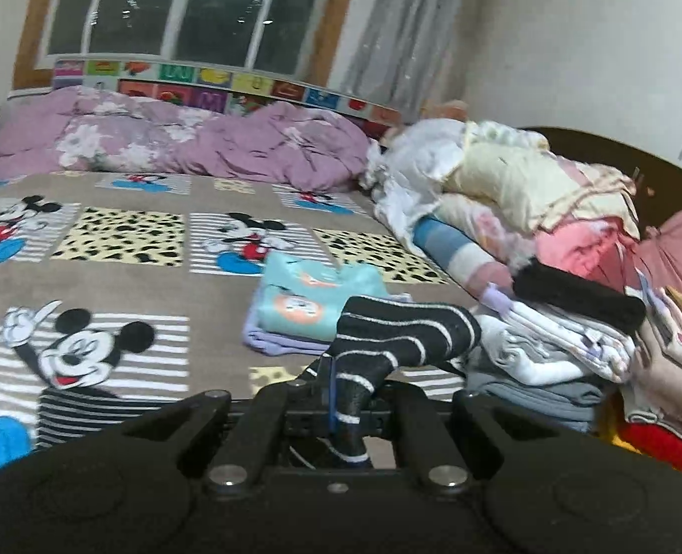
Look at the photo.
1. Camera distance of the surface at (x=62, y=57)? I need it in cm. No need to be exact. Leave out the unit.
106
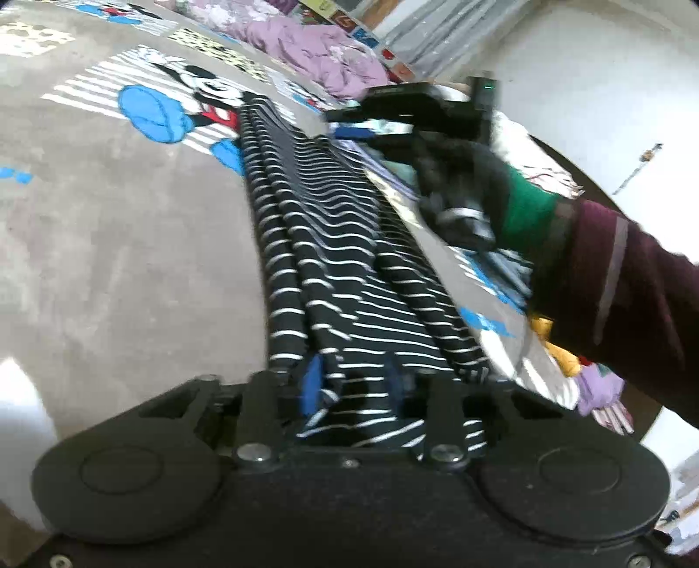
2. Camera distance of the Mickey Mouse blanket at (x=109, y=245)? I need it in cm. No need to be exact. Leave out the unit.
12
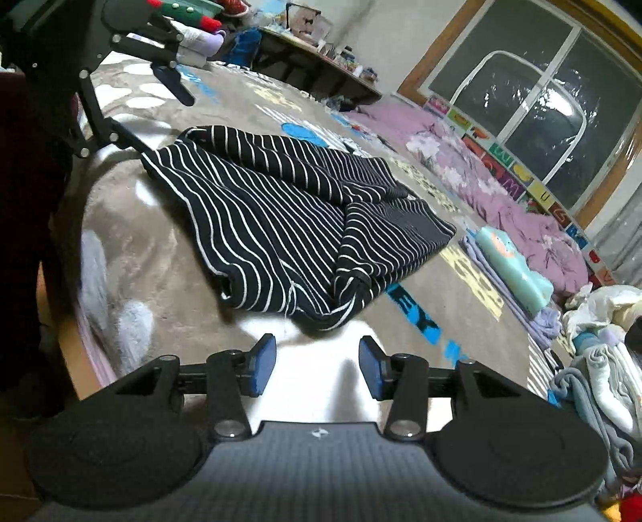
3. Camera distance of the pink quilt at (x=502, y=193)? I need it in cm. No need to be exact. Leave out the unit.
146
